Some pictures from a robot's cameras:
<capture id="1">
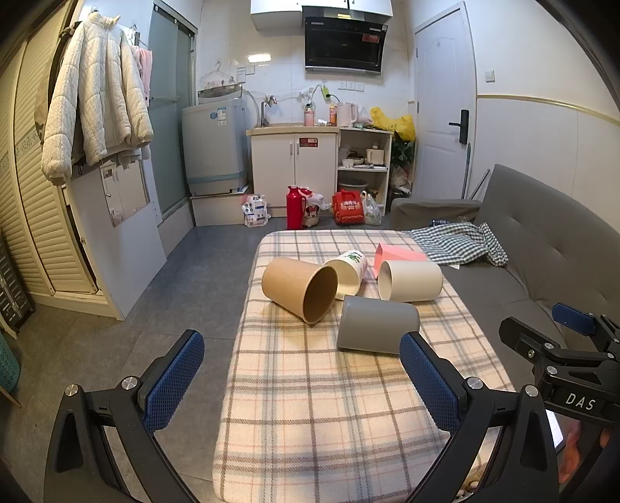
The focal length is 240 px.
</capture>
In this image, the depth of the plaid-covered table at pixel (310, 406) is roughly 236mm.
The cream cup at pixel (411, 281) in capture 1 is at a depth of 344mm.
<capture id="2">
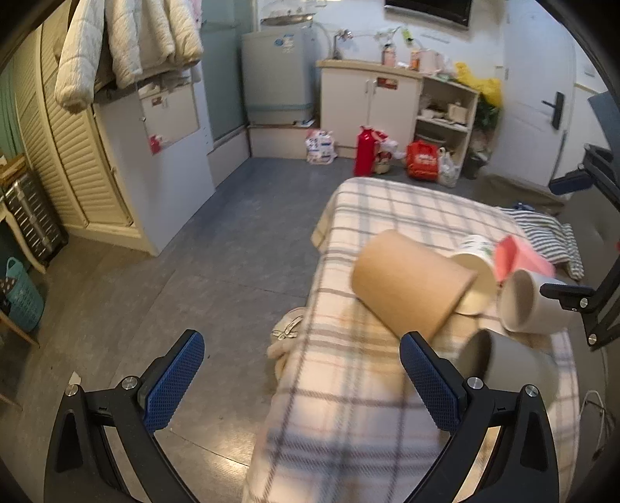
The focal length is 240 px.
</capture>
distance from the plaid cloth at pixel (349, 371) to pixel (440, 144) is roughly 1945mm
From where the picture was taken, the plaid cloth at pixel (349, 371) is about 183mm away.
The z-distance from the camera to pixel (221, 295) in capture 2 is 870mm.
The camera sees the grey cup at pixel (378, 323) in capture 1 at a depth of 263mm.
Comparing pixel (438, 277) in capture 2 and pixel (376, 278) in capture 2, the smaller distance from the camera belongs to pixel (438, 277) in capture 2.
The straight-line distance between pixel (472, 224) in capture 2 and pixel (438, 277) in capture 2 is 273mm.
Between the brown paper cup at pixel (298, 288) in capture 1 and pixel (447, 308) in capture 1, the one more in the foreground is the brown paper cup at pixel (298, 288) in capture 1.
